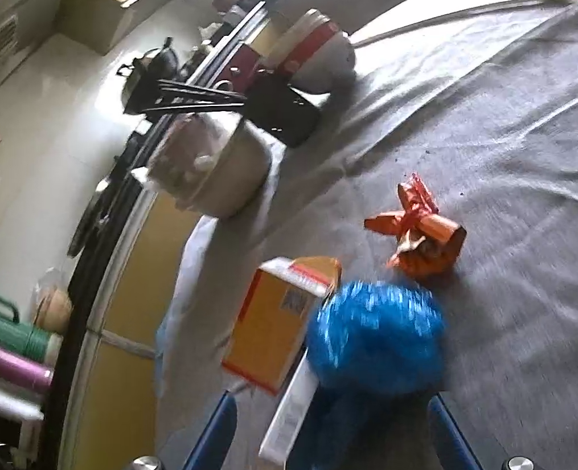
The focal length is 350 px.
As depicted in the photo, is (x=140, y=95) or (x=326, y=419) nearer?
(x=326, y=419)

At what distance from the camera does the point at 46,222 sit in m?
1.05

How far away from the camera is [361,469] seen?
171 millimetres

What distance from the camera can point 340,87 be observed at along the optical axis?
47.6cm

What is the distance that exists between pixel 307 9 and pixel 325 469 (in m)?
1.60

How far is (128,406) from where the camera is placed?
0.57 meters

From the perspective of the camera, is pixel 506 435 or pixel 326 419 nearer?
pixel 506 435

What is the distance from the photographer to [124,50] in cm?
145.2

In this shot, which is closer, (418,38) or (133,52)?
(418,38)

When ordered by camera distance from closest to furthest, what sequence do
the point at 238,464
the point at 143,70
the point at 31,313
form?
the point at 238,464, the point at 31,313, the point at 143,70

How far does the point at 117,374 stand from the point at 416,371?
618 mm

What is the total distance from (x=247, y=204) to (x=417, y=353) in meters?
0.41

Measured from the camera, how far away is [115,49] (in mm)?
1421

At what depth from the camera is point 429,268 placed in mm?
196

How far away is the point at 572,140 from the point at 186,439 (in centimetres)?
25.5

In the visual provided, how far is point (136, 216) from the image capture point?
709 mm

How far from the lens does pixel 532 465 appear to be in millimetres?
55

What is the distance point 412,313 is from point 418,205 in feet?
0.30

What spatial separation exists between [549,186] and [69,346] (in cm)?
70.7

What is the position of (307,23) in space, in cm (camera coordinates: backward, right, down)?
(-41.2, 1.5, -29.0)

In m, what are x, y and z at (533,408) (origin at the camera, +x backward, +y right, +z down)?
(-0.118, 0.113, 0.076)

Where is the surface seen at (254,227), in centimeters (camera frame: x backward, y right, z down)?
(-45.7, -4.5, -1.0)

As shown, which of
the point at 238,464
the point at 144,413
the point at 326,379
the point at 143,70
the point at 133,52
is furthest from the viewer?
the point at 133,52
